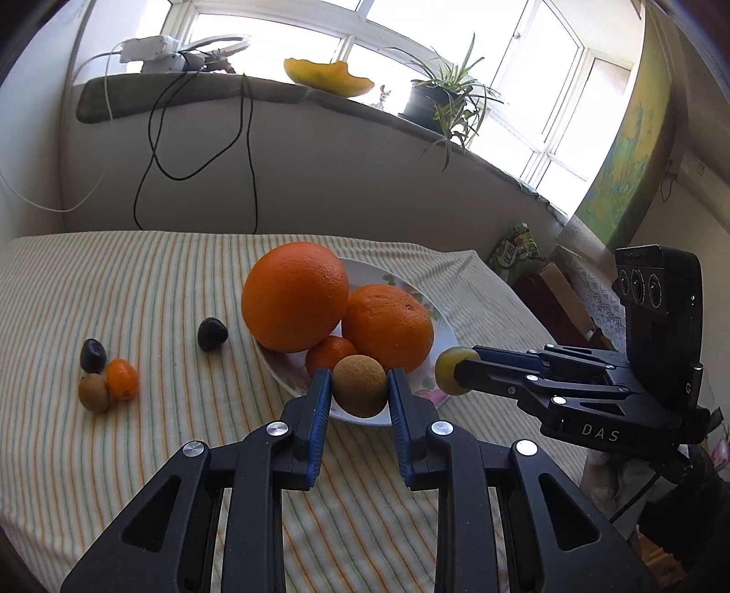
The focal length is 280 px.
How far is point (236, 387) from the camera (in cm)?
17.6
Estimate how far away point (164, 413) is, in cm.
13.9
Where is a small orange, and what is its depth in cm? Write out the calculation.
Pixel: (330, 354)
Opposite edges: (306, 368), (348, 341)
Span in the image = sqrt((348 - 306)**2 + (368 - 341)**2) = 50 px
Real span ~ 3.3 cm
Distance from the camera = focal length * real span / span in the image = 280 * 3.3 / 50 = 18.5 cm
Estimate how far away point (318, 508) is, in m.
0.131
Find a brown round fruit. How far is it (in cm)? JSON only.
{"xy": [359, 386], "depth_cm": 10.7}
